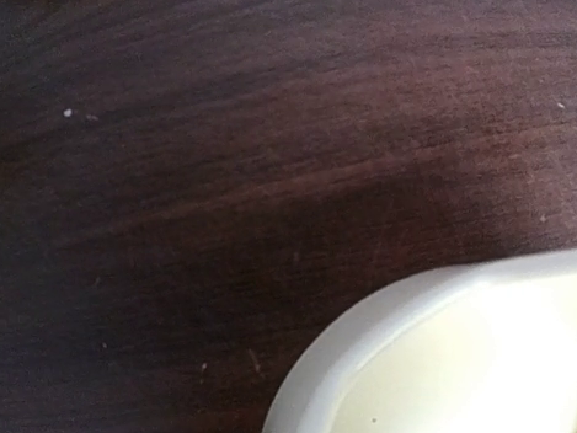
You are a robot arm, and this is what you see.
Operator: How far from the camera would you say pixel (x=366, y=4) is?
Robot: It's 12.8 cm away.
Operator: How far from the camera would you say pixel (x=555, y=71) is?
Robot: It's 12.8 cm away.
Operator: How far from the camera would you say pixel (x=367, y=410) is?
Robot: It's 9.8 cm away.
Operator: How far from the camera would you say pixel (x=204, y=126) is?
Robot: It's 12.0 cm away.
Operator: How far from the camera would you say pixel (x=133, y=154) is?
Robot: It's 11.8 cm away.
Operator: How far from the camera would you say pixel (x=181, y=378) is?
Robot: It's 10.9 cm away.
